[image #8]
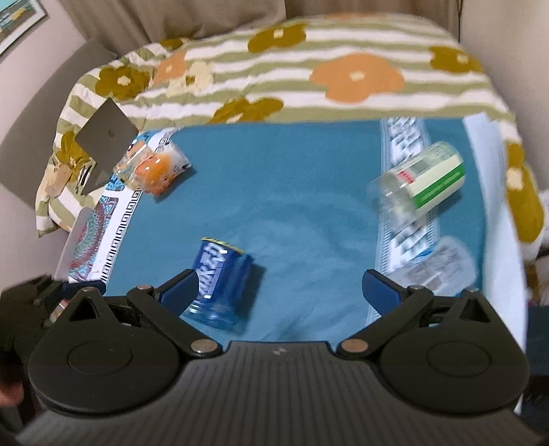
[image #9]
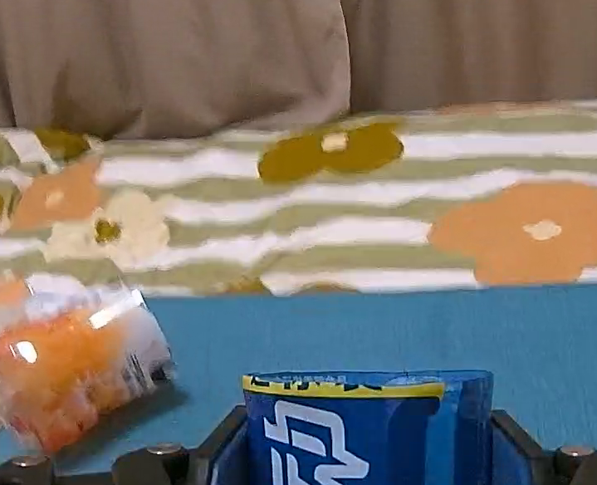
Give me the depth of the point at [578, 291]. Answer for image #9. 0.316 m
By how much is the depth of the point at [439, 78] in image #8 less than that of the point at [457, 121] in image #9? 0.508 m
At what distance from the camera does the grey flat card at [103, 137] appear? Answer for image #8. 0.717 m
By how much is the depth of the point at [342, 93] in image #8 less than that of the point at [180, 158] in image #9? 0.530 m
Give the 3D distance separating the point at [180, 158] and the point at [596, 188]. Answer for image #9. 0.762 m
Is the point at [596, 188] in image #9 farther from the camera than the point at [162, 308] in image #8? yep
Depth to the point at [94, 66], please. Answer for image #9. 1.479 m
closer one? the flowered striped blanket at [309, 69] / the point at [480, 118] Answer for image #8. the point at [480, 118]
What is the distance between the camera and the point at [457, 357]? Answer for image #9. 0.287 m
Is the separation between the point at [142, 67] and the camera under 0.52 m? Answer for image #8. nope
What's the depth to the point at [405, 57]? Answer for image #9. 1.357 m
